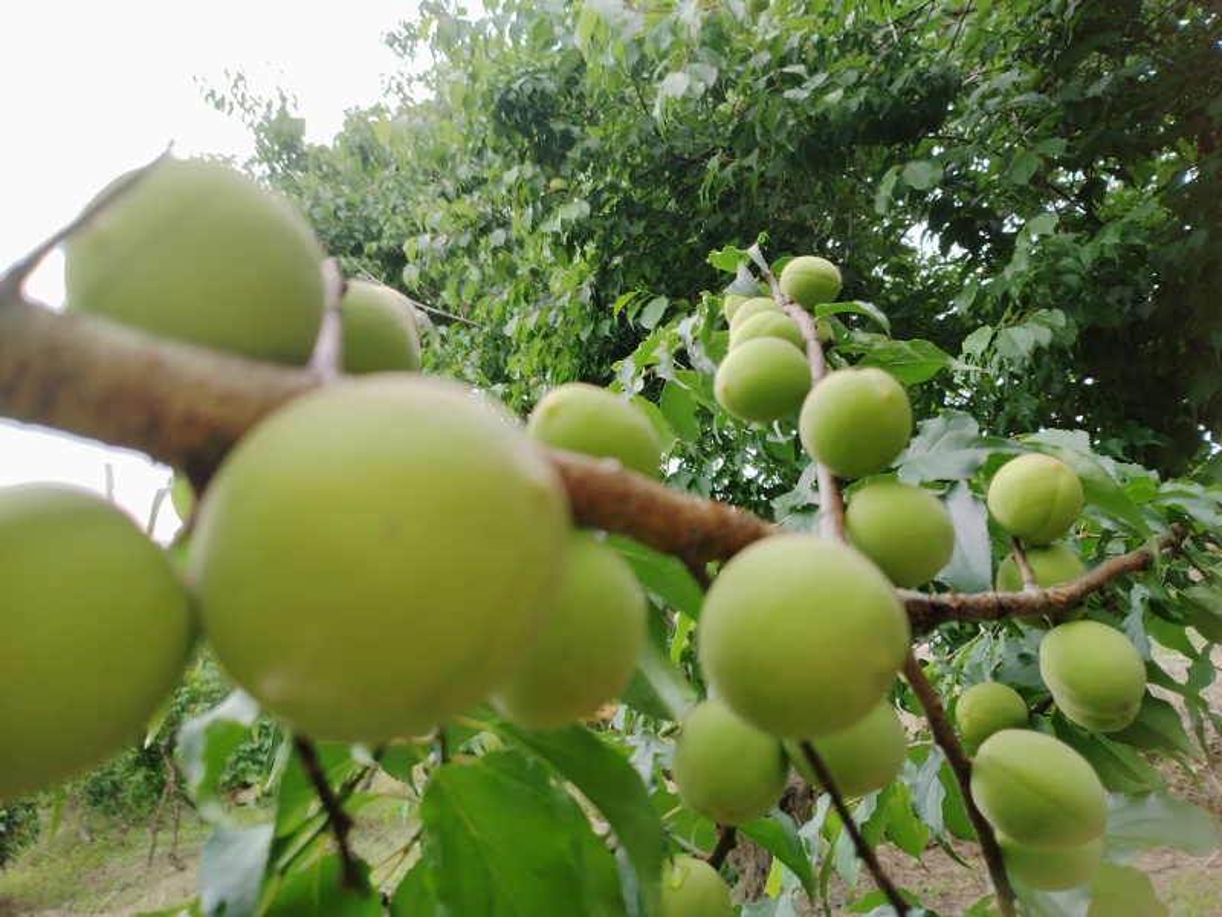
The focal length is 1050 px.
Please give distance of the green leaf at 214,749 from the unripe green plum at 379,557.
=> I get 13.1 centimetres.
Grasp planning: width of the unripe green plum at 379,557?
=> Just about 3.6 centimetres.
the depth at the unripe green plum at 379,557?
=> Close to 10.6 centimetres.
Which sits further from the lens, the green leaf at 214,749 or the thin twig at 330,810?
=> It would be the green leaf.
